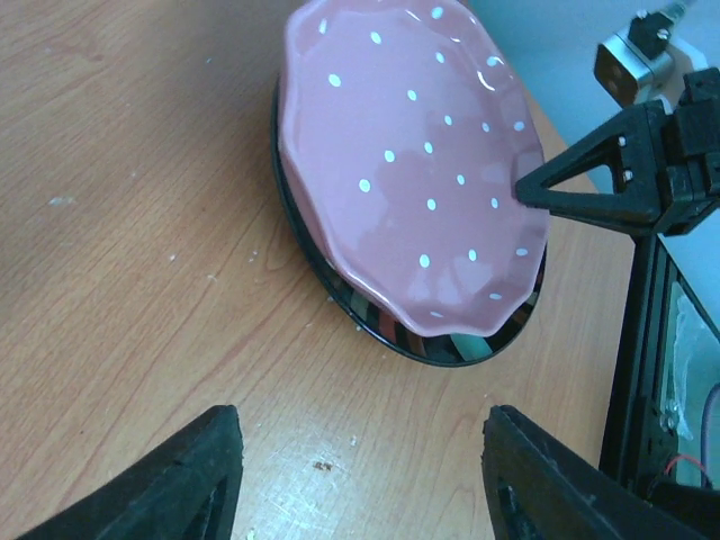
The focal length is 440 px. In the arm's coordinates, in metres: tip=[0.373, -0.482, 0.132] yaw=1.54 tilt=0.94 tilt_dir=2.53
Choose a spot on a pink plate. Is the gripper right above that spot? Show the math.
Pink plate: pixel (408, 141)
Spot straight below the gripper: (197, 421)
Gap right in the image ~ 0.087 m
Gap up in the image ~ 0.148 m
Image right, in the arm's axes = (cos(yaw), sin(yaw)) = (cos(1.54), sin(1.54)) = (0.031, 1.000)
Image up, in the arm's axes = (-sin(yaw), cos(yaw)) = (-1.000, 0.031)
Move = gap right * image right + gap up * image up = 0.087 * (0.031, 1.000) + 0.148 * (-1.000, 0.031) = (-0.145, 0.092) m
New position = tip + move = (0.373, -0.482) + (-0.145, 0.092) = (0.228, -0.390) m
Length of the move = sqrt((-0.145)**2 + 0.092**2) = 0.172 m
Lined up (within 0.02 m)? 0.172 >= 0.02, so no
